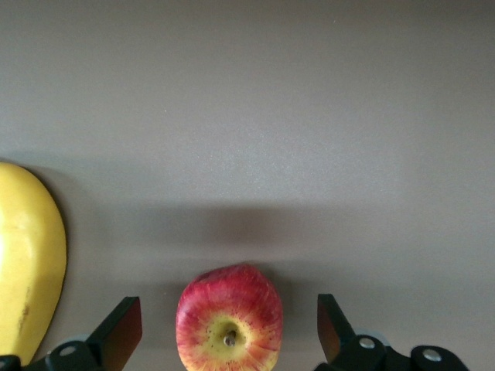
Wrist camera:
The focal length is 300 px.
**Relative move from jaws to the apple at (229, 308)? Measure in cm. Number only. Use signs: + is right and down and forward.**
-0.1, +0.7, +0.5

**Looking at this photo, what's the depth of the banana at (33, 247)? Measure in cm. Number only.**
20.0

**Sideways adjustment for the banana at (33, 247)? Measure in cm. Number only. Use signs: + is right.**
-13.5

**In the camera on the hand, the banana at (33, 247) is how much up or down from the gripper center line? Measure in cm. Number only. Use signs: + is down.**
-1.9

